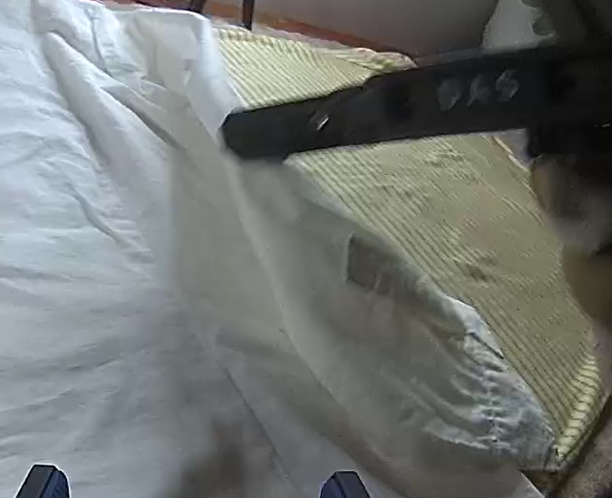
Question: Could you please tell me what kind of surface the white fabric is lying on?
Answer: A yellowish striped cloth

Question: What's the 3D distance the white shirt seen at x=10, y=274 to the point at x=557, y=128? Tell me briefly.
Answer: About 19.8 cm, straight-line.

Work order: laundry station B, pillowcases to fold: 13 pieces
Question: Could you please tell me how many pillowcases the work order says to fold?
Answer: 13 pieces

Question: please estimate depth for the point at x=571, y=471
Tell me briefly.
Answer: I'd estimate 27.3 cm.

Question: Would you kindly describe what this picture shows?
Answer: A large piece of white fabric is spread over a yellowish striped cloth, with a black device reaching in from the right and two dark gripper tips at the bottom edge.

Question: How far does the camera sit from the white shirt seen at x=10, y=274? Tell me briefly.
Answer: Approximately 21.1 cm.

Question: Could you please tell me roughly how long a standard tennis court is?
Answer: A standard tennis court is about 23.8 metres (78 feet) long.

